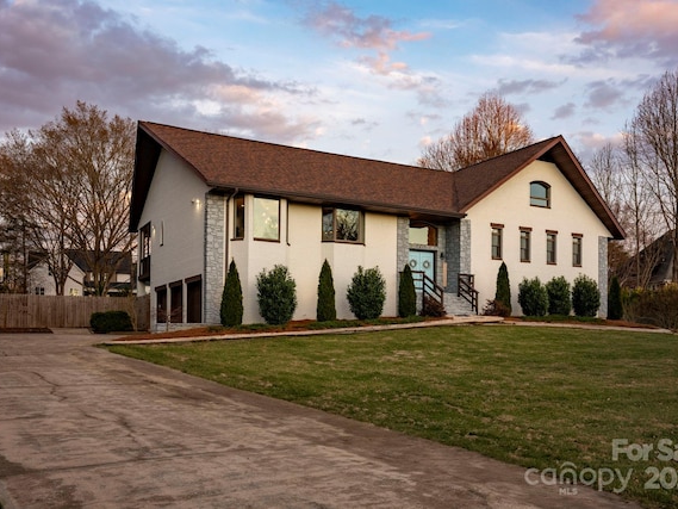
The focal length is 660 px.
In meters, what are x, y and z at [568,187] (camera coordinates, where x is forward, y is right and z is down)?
(31.68, 11.04, -3.20)

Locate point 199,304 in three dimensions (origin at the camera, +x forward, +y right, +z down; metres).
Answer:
(24.51, -5.11, 1.84)

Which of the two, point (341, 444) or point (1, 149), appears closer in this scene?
point (341, 444)

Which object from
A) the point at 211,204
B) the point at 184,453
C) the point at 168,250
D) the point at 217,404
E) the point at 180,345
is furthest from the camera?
the point at 168,250

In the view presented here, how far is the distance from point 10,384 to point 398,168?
21698 mm

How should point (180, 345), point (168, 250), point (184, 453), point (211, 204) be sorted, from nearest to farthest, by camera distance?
point (184, 453)
point (180, 345)
point (211, 204)
point (168, 250)

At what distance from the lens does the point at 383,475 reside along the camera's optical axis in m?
6.63

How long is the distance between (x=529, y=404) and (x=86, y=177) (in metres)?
31.6

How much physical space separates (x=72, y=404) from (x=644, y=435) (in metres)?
8.01

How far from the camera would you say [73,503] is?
542 cm

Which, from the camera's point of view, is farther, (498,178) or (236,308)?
(498,178)

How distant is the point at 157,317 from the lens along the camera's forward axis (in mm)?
27157

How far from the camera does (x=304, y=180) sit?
25.4 metres

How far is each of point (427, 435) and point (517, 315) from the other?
21.5 m

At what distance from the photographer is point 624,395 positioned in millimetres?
11662

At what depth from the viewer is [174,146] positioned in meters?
24.7

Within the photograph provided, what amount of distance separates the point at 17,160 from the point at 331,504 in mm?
35778

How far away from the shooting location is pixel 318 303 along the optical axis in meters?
24.1

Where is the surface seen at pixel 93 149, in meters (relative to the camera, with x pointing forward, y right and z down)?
(36.43, -13.33, -5.70)

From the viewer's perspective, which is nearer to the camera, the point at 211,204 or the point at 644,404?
the point at 644,404

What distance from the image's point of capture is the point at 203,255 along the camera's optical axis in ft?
77.7

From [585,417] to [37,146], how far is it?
33.6 metres

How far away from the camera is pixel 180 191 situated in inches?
1042
